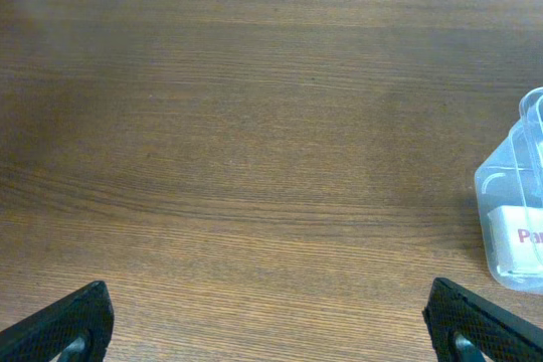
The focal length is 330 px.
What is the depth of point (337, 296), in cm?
26.8
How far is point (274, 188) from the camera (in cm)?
31.5
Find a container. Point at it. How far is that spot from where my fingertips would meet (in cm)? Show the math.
Where the fingertips would meet: pixel (269, 297), depth ≈ 9.5 cm
Container: pixel (534, 177), depth ≈ 21.1 cm
Ahead = object depth - fingertip depth = 21.1 - 9.5 = 11.6 cm
Right of the fingertips ≈ 17.2 cm
Down from the fingertips ≈ -3.7 cm
Total distance = √(ahead² + right² + down²) = √(11.6² + 17.2² + (-3.7)²) = 21.1 cm
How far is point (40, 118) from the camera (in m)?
0.373
